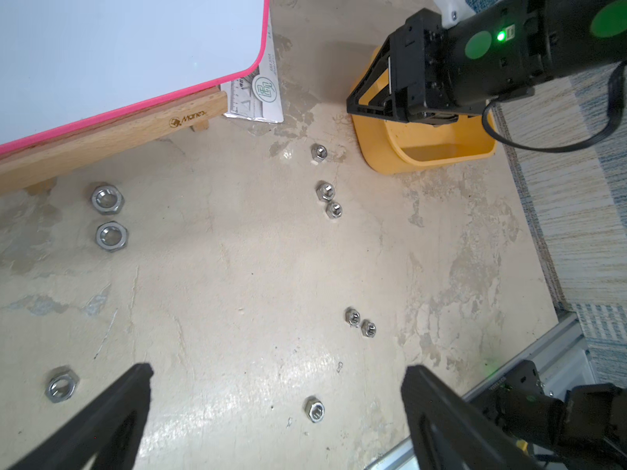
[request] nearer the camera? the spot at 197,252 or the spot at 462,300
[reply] the spot at 197,252
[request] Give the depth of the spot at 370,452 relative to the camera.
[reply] 321 mm
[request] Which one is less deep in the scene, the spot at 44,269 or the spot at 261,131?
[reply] the spot at 44,269
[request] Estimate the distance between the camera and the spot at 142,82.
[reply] 193 mm
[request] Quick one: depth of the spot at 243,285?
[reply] 276 mm
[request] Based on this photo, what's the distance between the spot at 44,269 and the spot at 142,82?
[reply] 165 mm
